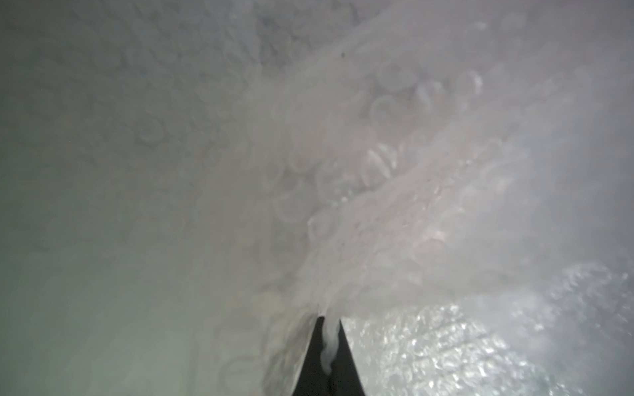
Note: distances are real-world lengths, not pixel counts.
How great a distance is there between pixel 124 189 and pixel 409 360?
161 millimetres

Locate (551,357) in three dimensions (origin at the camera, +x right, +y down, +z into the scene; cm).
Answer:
(11.4, 7.3, 10.4)

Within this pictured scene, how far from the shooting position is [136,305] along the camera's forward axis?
11.7 centimetres

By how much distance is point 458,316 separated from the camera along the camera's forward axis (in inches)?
4.23

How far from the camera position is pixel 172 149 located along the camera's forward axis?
0.110 m

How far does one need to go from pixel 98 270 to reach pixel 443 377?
178mm

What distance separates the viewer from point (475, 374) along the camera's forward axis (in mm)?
106

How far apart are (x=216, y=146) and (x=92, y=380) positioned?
0.132 meters

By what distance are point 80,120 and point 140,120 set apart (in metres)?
0.024

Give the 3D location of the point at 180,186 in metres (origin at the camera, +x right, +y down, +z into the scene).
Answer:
(-0.068, -0.005, 0.113)

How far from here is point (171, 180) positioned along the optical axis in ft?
0.367

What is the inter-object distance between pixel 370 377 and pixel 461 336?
0.049m

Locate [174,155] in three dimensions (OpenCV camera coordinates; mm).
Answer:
(-69, -19, 111)

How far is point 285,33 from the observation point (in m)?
0.109

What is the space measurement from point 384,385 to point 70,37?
0.678 ft

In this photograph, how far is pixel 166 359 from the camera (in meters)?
0.122

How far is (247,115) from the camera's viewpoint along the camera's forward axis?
11.2 centimetres

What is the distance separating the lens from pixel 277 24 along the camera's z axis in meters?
0.108
